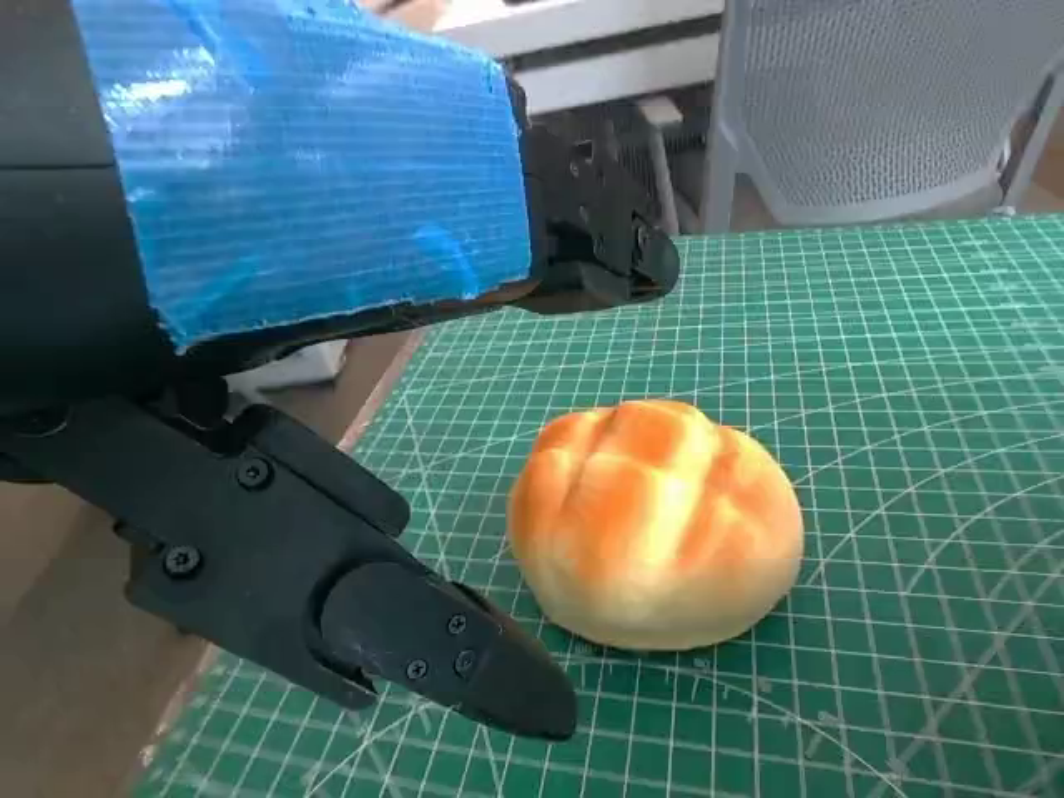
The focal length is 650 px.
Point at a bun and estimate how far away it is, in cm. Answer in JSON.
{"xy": [655, 517], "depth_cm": 15.4}
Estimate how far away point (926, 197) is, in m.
0.87
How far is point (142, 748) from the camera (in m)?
0.17
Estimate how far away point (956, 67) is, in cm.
75.9
